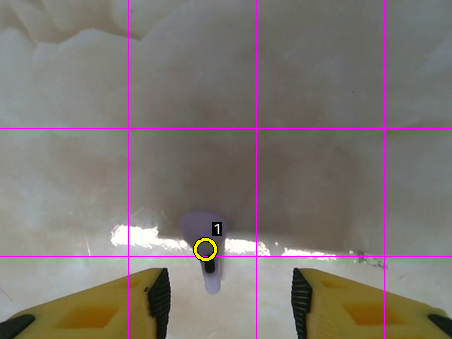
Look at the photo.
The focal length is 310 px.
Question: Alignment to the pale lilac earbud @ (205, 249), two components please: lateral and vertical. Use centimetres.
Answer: Jog 0.9 centimetres left and 0.1 centimetres up.

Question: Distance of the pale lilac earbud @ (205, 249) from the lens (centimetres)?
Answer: 10.6 centimetres or so.

